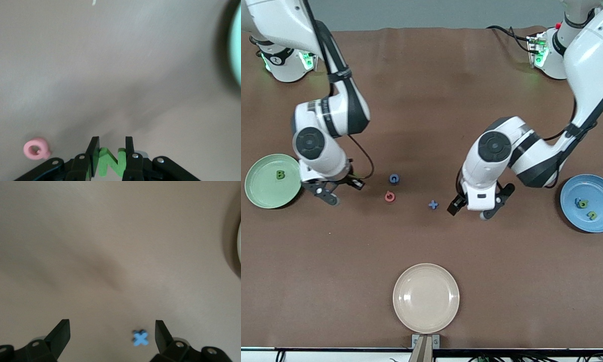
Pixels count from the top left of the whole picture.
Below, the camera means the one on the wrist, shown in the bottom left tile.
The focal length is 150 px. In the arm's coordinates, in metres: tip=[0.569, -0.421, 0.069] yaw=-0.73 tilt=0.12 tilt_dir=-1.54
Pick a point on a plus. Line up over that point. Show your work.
Plus: pixel (141, 338)
Spot straight below the gripper: (111, 303)
Offset right in the image ≈ 0.049 m
Offset up in the image ≈ -0.061 m
Image right, in the arm's axes = (cos(yaw), sin(yaw)) = (cos(-0.73), sin(-0.73)) = (0.745, -0.667)
Image up, in the arm's axes = (-sin(yaw), cos(yaw)) = (0.667, 0.745)
Move = offset right × image right + offset up × image up = 0.049 × (0.745, -0.667) + (-0.061) × (0.667, 0.745) = (-0.004, -0.078) m
Target = tip + move = (0.569, -0.421) + (-0.004, -0.078) = (0.565, -0.499) m
Length of the move = √((-0.004)² + (-0.078)²) = 0.078 m
Lined up before the move (within 0.02 m)? 0.078 ≥ 0.02, so no
